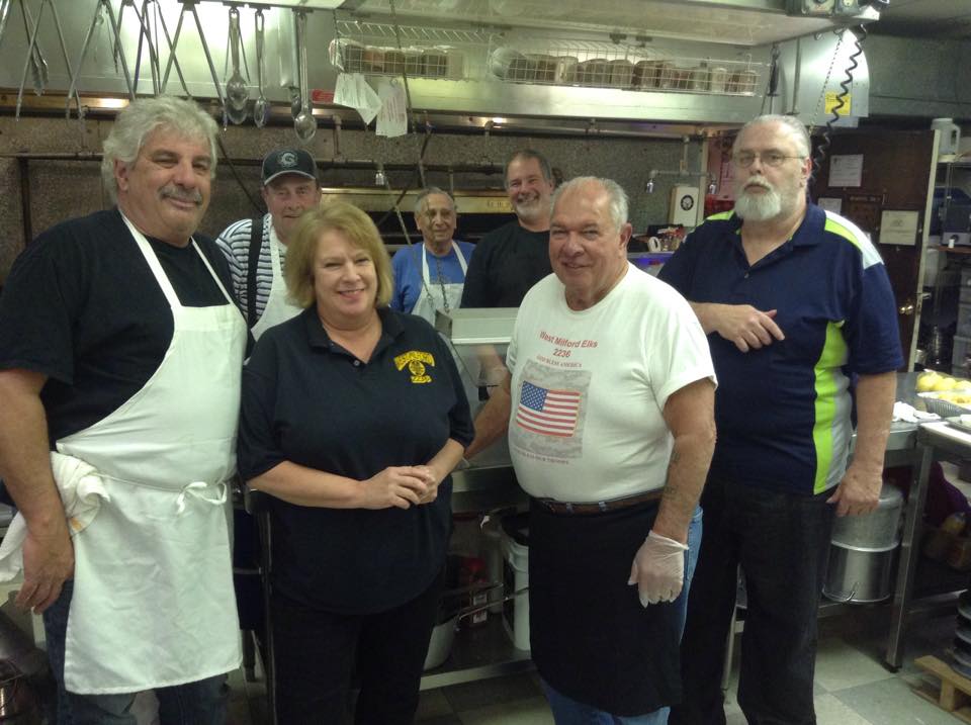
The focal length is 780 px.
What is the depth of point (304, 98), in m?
2.36
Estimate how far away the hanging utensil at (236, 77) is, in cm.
243.2
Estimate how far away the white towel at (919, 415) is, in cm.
242.2
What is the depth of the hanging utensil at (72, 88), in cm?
235.1
